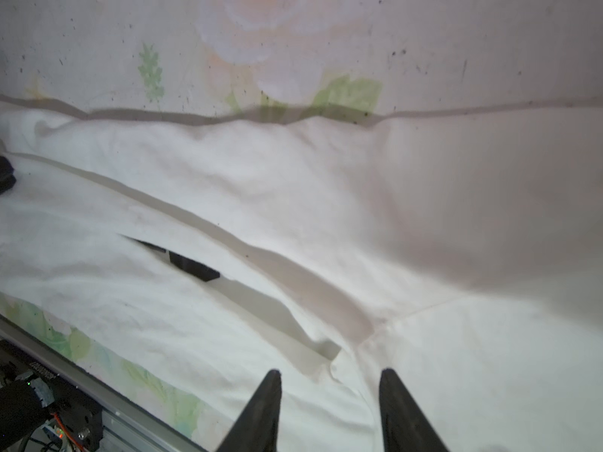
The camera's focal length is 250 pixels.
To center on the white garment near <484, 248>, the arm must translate right.
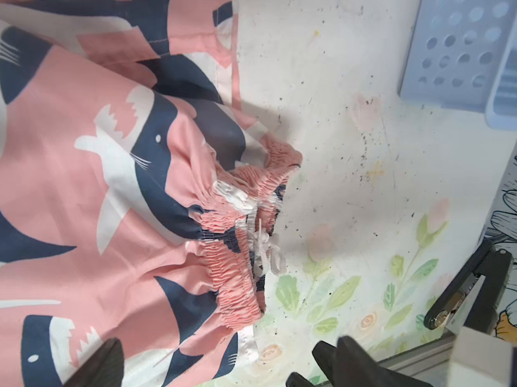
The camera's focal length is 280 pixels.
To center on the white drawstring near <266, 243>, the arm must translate right.
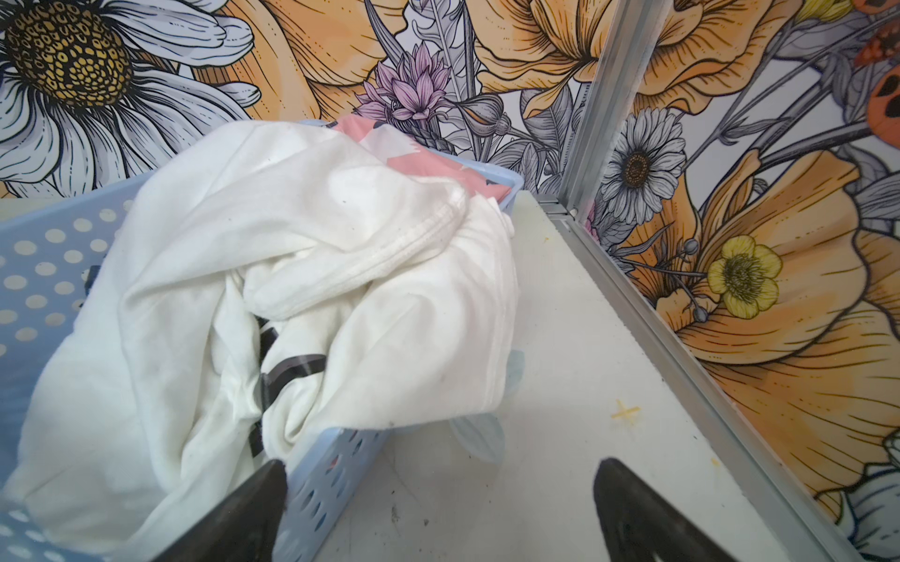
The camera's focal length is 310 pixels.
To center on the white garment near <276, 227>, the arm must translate left.
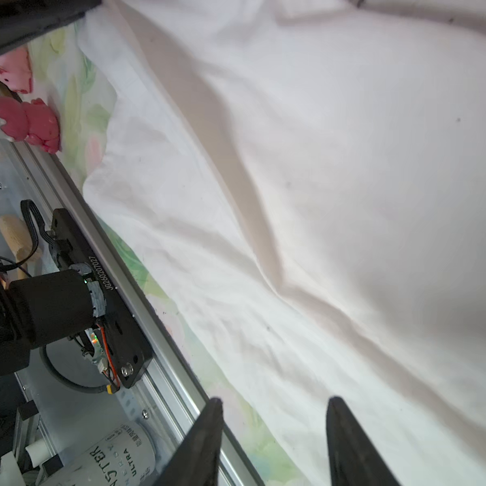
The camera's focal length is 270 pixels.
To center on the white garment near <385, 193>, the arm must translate right.
